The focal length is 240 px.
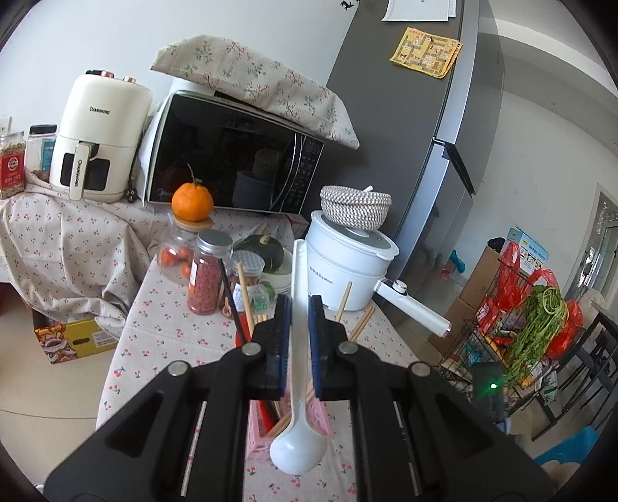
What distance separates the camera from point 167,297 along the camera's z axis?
38.6 cm

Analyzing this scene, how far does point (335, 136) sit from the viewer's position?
2.038ft

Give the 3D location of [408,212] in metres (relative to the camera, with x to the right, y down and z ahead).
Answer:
(0.327, -0.090, 0.654)

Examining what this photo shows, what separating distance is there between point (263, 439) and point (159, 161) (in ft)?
1.63

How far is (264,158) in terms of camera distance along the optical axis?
0.57 m

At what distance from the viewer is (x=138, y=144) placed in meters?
0.46

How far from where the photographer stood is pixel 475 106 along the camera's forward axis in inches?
21.24

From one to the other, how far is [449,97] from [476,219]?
2347 millimetres

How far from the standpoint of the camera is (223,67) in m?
0.37

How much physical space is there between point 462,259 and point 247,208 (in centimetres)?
265.7

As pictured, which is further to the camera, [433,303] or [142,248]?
[433,303]

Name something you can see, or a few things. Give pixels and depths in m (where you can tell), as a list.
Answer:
- white spoon (297,450)
- pink basket (266,428)
- microwave (235,158): 0.523 m

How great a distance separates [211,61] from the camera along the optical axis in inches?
13.46

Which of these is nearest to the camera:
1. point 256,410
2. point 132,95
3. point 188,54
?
point 256,410

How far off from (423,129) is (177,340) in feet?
2.65

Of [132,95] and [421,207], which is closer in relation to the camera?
[132,95]

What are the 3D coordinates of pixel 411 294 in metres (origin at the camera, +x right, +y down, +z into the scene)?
(0.489, 0.221, 0.928)

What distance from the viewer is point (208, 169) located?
0.50m
